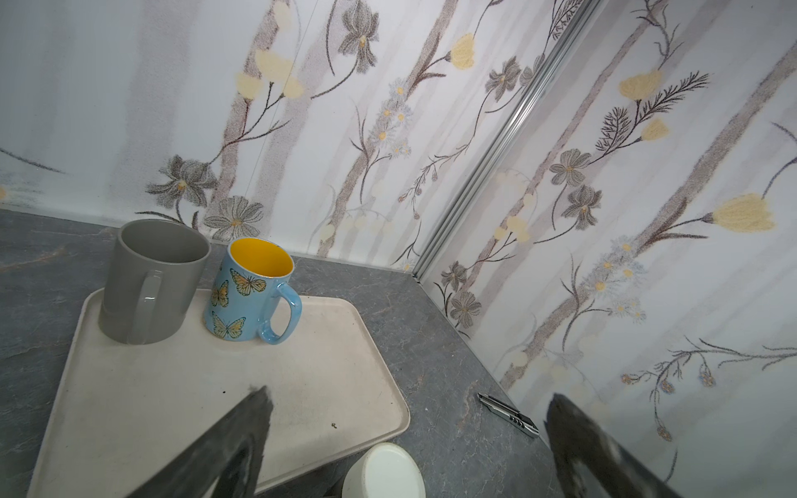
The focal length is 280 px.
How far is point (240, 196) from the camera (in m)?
0.56
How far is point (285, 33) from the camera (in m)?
0.46
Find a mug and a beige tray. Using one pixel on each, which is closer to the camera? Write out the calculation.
Mug: pixel (250, 286), depth ≈ 34.7 cm
Beige tray: pixel (139, 398), depth ≈ 27.8 cm
Depths: 27.8 < 34.7
Answer: beige tray
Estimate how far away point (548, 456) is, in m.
0.57
